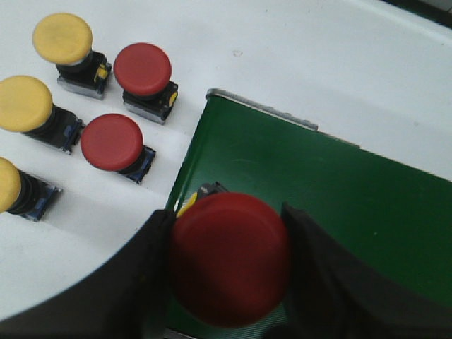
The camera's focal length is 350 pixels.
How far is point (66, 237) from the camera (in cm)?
27.4
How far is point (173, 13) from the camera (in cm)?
32.7
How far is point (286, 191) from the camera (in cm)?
23.1
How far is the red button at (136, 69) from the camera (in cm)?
22.7
